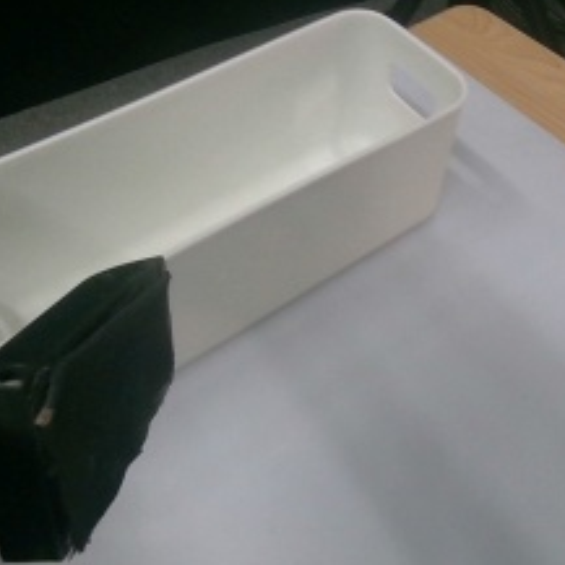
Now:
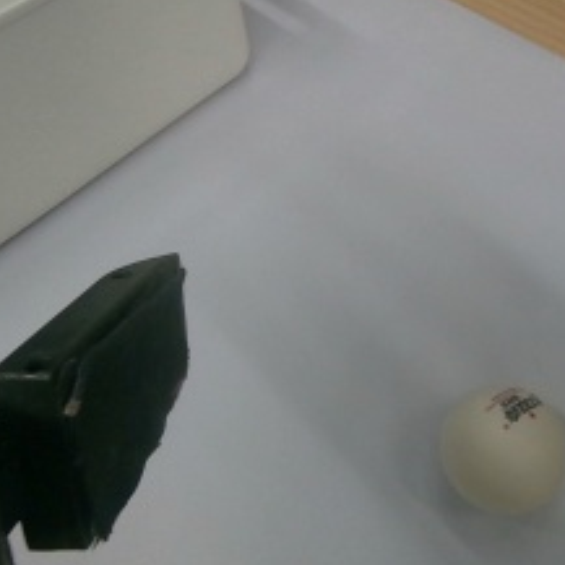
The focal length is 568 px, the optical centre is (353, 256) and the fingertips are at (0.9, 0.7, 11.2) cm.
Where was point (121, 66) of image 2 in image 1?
[356, 215]
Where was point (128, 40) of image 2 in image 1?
[370, 198]
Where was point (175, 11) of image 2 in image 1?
[408, 178]
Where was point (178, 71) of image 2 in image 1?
[390, 219]
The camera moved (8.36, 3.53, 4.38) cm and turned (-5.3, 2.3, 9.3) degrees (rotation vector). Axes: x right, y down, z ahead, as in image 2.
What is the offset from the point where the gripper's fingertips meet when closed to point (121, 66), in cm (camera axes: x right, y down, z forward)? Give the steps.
Same point in image 1: (356, 215)
Lens distortion: small
With the camera's turn undone = (356, 215) rotated by (5.3, -2.3, -9.3) degrees = (322, 164)
Parallax in x = 322 - 121 = 201 px
Pixels from centre = 322 - 353 = -31 px
Depth = (focal length * move right - pixels from centre * move ahead) / parallax = (568 * 8.36 - (-31) * 4.38) / 201 = (4748.48 - (-135.78)) / 201 = 4884.26 / 201 = 24.3 cm
Right of the camera = (x - centre x) * depth / focal length = (121 - 353) * 24.3 / 568 = -9.9 cm
Down from the camera = (y - centre y) * depth / focal length = (66 - 256) * 24.3 / 568 = -8.1 cm
Offset = (right, down, depth) - fingertips = (-9.9, -8.1, 24.3) - (0.9, 0.7, 11.2) = (-10.8, -8.8, 13.1) cm
Would closing now pinch that exact spot? no
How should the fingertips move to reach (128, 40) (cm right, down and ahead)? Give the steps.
Same point in image 1: (370, 198)
Lens distortion: small
With the camera's turn undone = (370, 198) rotated by (5.3, -2.3, -9.3) degrees = (333, 144)
Parallax in x = 333 - 128 = 205 px
Pixels from centre = 333 - 353 = -20 px
Depth = (focal length * move right - pixels from centre * move ahead) / parallax = (568 * 8.36 - (-20) * 4.38) / 205 = (4748.48 - (-87.6)) / 205 = 4836.08 / 205 = 23.6 cm
Right of the camera = (x - centre x) * depth / focal length = (128 - 353) * 23.6 / 568 = -9.3 cm
Down from the camera = (y - centre y) * depth / focal length = (40 - 256) * 23.6 / 568 = -9.0 cm
Offset = (right, down, depth) - fingertips = (-9.3, -9.0, 23.6) - (0.9, 0.7, 11.2) = (-10.2, -9.7, 12.4) cm
Would closing now pinch that exact spot? no
